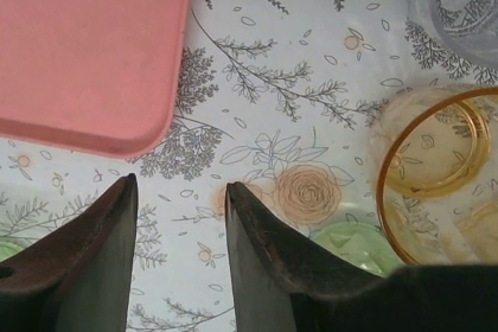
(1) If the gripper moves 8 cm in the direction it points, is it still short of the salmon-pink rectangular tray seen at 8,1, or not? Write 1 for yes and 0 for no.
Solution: 1
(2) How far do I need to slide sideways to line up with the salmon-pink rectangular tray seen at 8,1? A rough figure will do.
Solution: It comes to 11 cm left.
